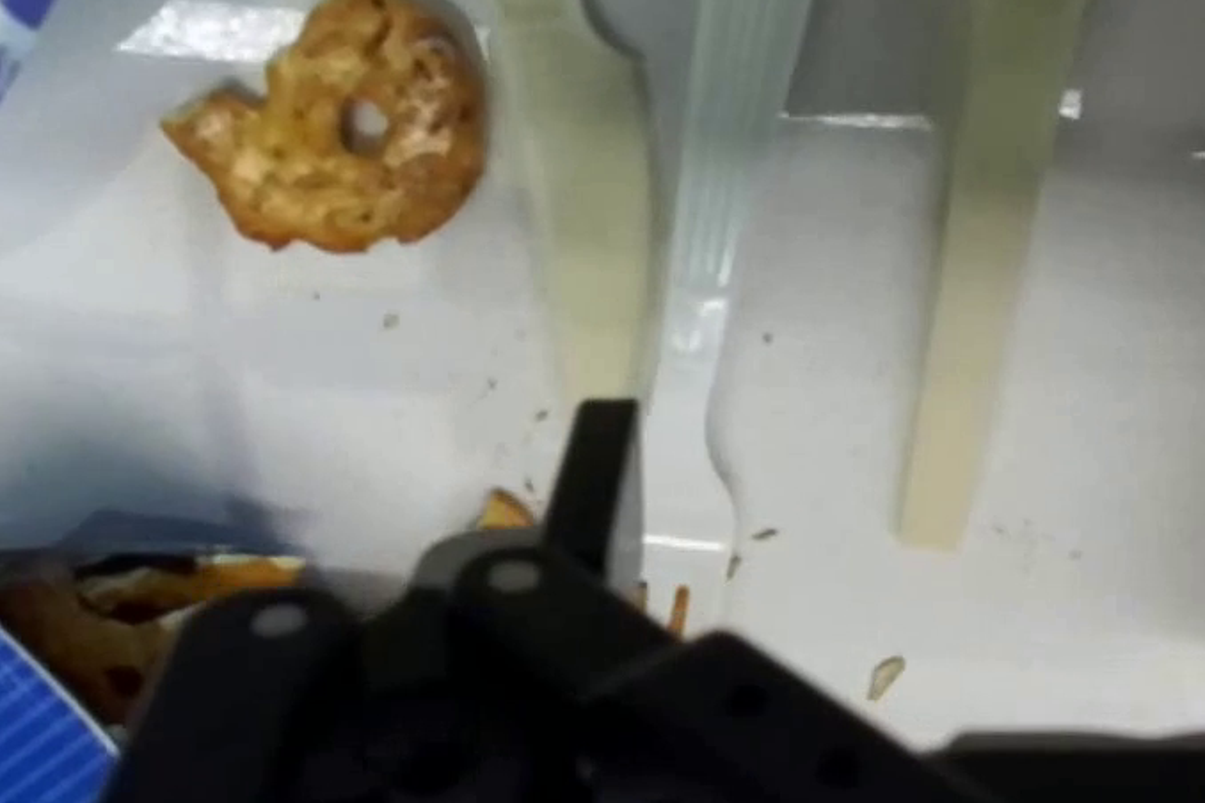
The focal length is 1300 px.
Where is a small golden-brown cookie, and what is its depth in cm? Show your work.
Location: (326, 180)
Opposite edges: (284, 51), (424, 235)
Apparent span = √((424 − 284)² + (235 − 51)²) = 231 px
True span ≈ 3.0 cm
Depth = focal length × true span / apparent span = 1300 × 3.0 / 231 = 16.9 cm
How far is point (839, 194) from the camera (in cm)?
18.3
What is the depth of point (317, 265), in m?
0.187
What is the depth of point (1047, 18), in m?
0.172
